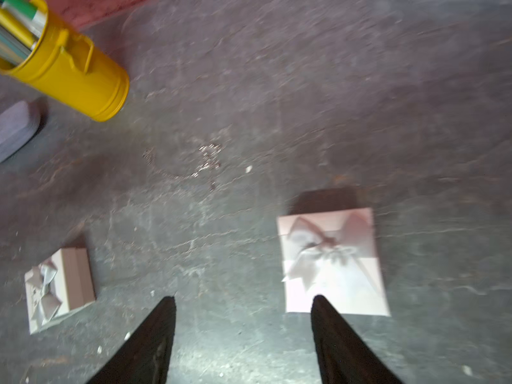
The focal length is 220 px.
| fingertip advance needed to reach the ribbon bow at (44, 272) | 5.3 in |
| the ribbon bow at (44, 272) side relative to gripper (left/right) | left |
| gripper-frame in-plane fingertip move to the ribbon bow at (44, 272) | left 9.8 in, then down 4.9 in |
